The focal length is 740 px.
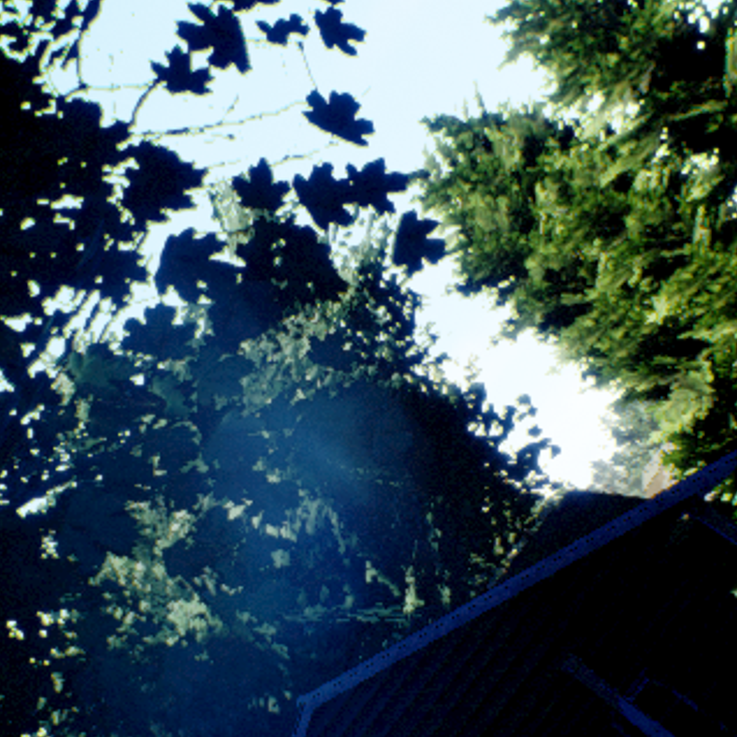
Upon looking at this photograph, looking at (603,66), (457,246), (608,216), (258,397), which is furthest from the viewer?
(457,246)

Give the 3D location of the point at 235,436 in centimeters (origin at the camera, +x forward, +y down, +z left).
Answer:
(454, 43, 83)

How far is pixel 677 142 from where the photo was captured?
18.9 meters

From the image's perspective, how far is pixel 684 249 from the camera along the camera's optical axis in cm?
2185

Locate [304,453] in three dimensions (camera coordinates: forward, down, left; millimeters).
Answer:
(5233, 614, 464)

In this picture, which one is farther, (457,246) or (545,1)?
(457,246)

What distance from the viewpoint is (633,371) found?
26364mm

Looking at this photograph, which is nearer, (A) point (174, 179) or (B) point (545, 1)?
(A) point (174, 179)

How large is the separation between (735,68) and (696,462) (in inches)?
536

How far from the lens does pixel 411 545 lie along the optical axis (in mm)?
26750

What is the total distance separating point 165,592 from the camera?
2450 centimetres

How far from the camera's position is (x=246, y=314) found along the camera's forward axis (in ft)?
15.5

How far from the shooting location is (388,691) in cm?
942

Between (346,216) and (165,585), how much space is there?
22.8m

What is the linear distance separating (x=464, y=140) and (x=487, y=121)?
1.46m

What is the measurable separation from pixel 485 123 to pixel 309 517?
24.6m

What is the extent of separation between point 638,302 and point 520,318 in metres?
4.13

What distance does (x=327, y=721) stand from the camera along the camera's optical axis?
947 cm

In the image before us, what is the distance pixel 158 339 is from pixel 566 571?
22.4ft

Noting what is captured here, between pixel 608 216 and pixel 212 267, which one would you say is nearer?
pixel 212 267

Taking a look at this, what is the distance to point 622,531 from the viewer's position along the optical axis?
8895 mm

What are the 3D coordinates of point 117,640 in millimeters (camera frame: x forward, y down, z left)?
(21760, 8437, 7823)

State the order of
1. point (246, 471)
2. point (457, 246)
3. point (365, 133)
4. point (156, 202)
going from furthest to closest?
point (457, 246), point (365, 133), point (246, 471), point (156, 202)
